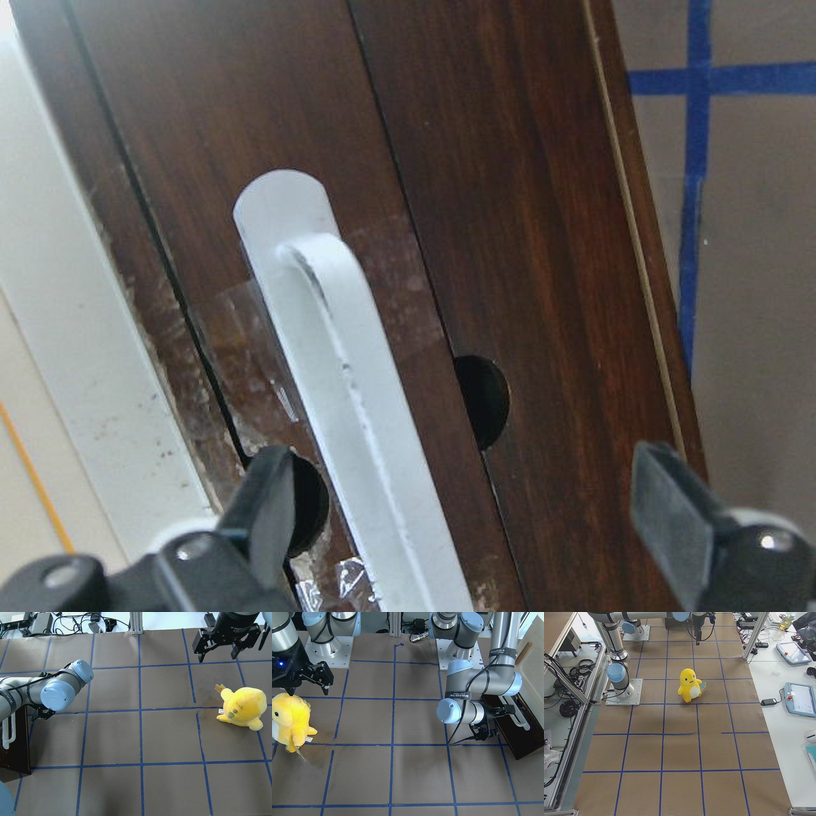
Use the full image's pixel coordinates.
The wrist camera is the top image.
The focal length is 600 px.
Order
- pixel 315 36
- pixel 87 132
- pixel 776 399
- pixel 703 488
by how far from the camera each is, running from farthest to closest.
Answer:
pixel 776 399
pixel 315 36
pixel 87 132
pixel 703 488

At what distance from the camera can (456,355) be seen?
21.9 centimetres

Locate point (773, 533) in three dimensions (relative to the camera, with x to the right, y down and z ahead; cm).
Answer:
(5.9, 3.8, 9.8)

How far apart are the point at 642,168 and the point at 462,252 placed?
0.091m

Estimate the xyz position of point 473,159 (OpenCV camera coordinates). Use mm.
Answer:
(20, -52, 216)

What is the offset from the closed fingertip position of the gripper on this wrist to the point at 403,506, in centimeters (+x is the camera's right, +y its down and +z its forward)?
(-1.6, 2.0, 1.3)

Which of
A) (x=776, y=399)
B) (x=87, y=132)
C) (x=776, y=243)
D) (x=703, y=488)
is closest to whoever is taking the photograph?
(x=703, y=488)

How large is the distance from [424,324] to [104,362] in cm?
10.2

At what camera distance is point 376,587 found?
0.204 meters

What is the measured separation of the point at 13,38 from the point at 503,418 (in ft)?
0.642

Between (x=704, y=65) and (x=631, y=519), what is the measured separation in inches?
7.36

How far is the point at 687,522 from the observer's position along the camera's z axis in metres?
0.115

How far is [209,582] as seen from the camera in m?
0.089

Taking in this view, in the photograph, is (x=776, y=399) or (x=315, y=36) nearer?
(x=315, y=36)

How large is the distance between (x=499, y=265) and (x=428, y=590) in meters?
0.114

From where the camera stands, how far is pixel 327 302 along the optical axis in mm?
160

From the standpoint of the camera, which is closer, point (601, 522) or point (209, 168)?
point (209, 168)

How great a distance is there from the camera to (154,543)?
177mm

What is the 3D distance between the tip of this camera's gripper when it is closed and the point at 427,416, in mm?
57

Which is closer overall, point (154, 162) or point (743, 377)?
point (154, 162)

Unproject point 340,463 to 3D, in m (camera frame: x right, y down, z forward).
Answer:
(-0.025, 0.052, 0.194)

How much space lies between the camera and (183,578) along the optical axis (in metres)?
0.090

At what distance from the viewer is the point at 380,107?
200 mm

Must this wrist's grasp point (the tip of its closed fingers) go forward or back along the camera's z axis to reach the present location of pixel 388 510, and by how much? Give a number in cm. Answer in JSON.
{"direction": "forward", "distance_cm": 3.6}

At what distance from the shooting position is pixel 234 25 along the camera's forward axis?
0.178 meters

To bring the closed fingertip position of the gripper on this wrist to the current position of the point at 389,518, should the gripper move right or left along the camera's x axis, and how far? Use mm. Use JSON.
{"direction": "left", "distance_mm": 21}

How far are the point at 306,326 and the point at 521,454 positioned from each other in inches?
4.11
